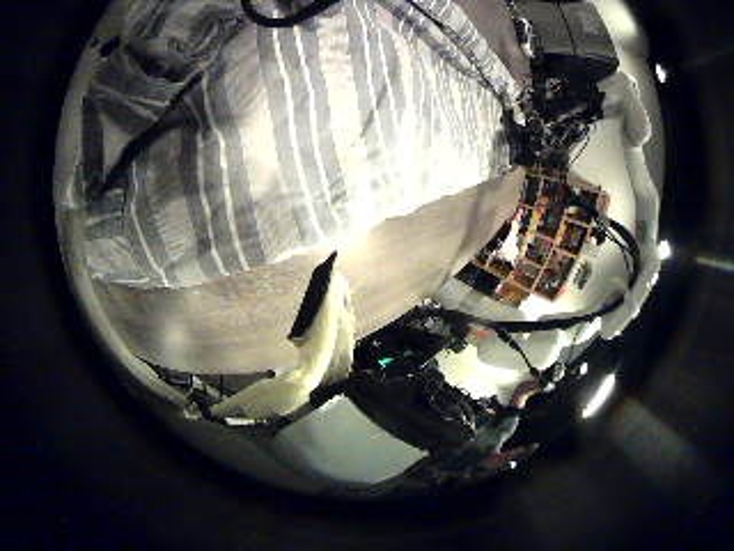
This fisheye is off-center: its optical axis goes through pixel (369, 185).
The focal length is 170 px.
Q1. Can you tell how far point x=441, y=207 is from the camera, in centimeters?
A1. 25 centimeters

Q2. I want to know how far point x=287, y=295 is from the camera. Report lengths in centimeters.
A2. 14 centimeters

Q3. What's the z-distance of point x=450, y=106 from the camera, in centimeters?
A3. 18 centimeters

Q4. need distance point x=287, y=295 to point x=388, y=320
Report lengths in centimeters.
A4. 21 centimeters

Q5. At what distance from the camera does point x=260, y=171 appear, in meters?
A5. 0.08 meters

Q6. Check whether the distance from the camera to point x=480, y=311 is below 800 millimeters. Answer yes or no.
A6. Yes

